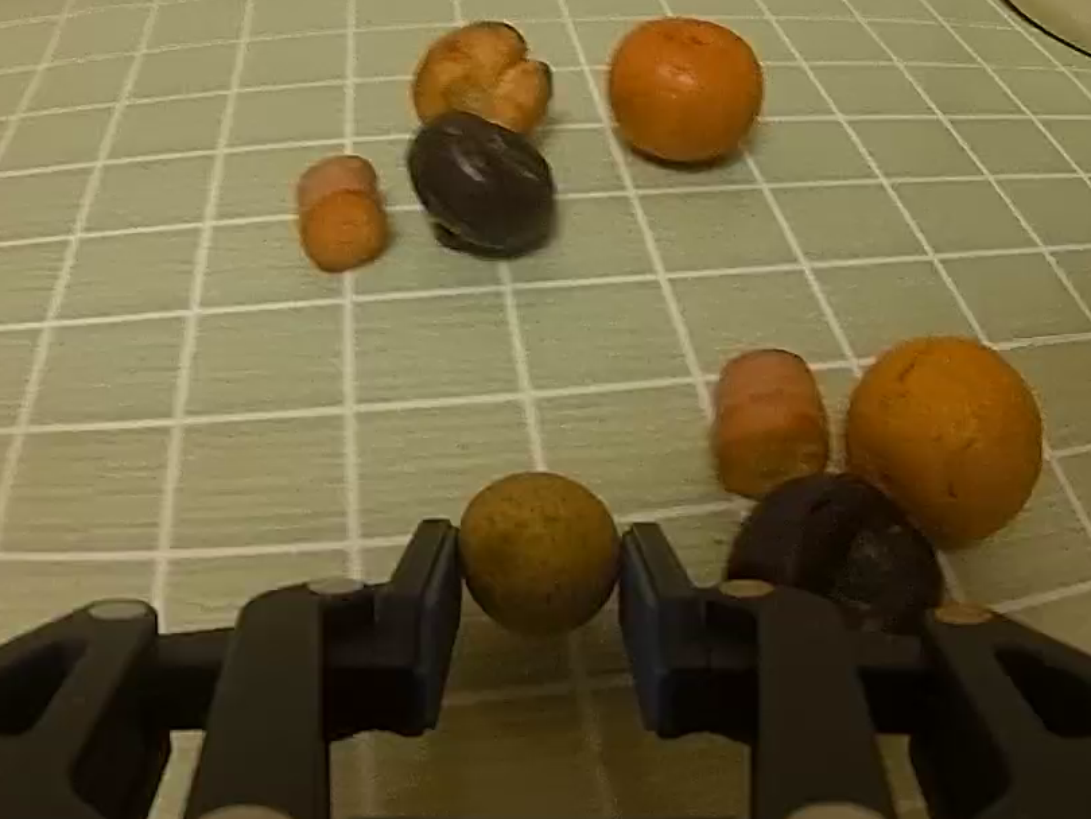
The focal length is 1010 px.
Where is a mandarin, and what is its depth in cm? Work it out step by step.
Position in the image: (684, 89)
Endpoints: (606, 92), (764, 92)
Apparent size = 764 - 606 = 158 px
Real size ≈ 4.3 cm
Distance = focal length × real size / apparent size = 1010 × 4.3 / 158 = 27.5 cm
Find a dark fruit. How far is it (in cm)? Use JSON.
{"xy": [839, 557], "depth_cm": 16.0}
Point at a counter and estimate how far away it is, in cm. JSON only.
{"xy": [31, 365], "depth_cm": 21.6}
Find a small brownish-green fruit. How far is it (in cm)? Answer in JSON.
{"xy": [539, 554], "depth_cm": 14.3}
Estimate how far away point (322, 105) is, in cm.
30.2
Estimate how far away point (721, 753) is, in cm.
15.6
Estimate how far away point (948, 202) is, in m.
0.278
